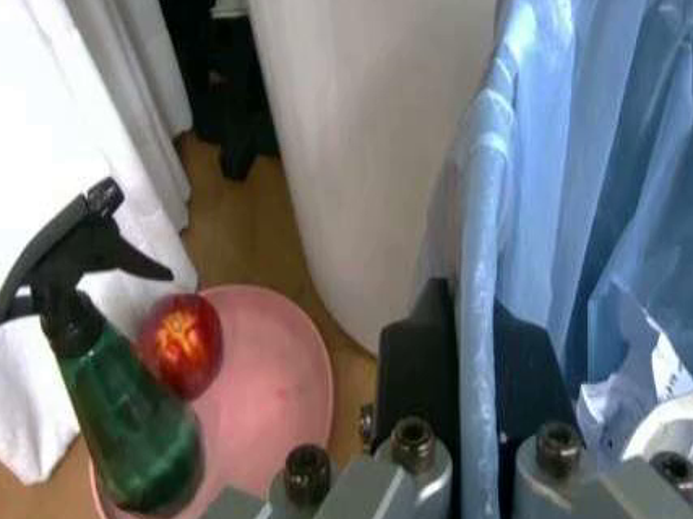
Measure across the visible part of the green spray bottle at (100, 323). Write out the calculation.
Physical span ≈ 19.8 cm
Opposite edges: (35, 237), (202, 458)
Span in pixels = √((202 - 35)² + (458 - 237)²) = 277 px
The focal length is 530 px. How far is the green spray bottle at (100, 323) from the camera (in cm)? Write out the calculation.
Distance = focal length · physical span / span in pixels = 530 · 19.8 / 277 = 37.9 cm
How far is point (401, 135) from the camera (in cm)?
33.5
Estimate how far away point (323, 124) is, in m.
0.36
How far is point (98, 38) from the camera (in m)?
0.41
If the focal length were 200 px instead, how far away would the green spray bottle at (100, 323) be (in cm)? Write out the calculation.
Distance = focal length · physical span / span in pixels = 200 · 19.8 / 277 = 14.3 cm
